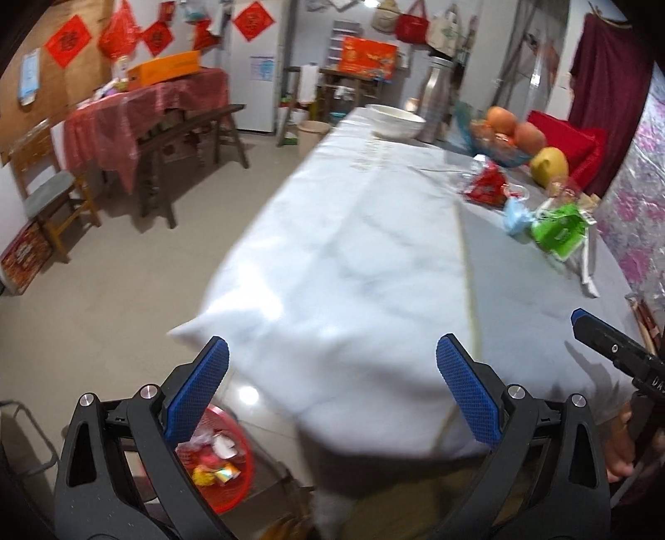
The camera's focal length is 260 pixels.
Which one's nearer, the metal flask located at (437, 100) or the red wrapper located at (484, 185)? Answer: The red wrapper
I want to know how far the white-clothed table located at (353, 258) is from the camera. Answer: 18.2 cm
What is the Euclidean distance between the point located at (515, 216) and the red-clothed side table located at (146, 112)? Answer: 126.4 cm
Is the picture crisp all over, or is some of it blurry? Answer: Somewhat soft and blurry, especially the near tablecloth
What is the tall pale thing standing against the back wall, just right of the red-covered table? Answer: A white refrigerator
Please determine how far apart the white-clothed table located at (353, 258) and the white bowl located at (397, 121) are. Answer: 29.4 cm
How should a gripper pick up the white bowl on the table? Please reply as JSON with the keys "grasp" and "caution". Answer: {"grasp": "pinch the rim with one finger inside and one outside", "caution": "use gentle force and keep it level, as it may be breakable or hold something"}
